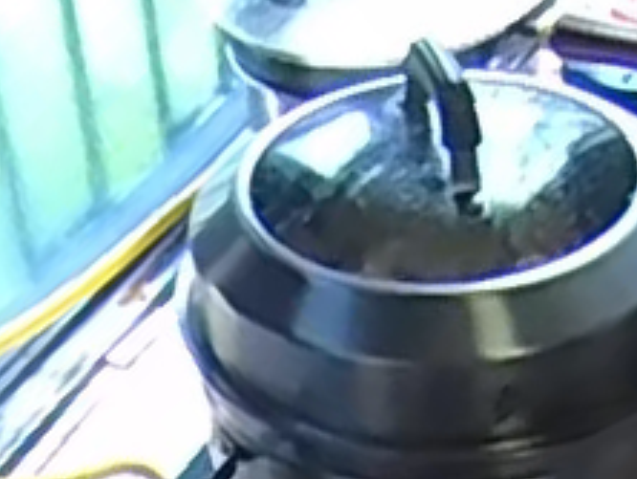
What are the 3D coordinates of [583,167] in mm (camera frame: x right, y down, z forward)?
(117, -31, 719)

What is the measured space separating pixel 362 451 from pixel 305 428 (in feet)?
0.08

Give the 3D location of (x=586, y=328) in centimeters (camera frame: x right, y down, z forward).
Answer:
(11.5, 3.8, 69.9)

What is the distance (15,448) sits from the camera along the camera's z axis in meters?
1.01

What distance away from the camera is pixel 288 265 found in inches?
26.13

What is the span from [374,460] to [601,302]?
120 mm

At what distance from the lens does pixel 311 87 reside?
109.9 cm

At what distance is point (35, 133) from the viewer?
1.12 metres

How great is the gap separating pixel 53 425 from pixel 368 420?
41.4cm

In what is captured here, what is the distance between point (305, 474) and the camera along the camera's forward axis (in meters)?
0.68

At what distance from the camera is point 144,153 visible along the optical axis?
125.8cm

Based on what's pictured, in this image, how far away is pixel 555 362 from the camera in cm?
70.0

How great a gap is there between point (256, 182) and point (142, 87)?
55.3 centimetres

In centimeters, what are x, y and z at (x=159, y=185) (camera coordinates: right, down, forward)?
(-12.4, -4.2, 125.4)

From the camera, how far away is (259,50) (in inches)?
42.96

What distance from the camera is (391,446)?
2.182 feet

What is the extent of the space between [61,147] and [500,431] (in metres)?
0.57
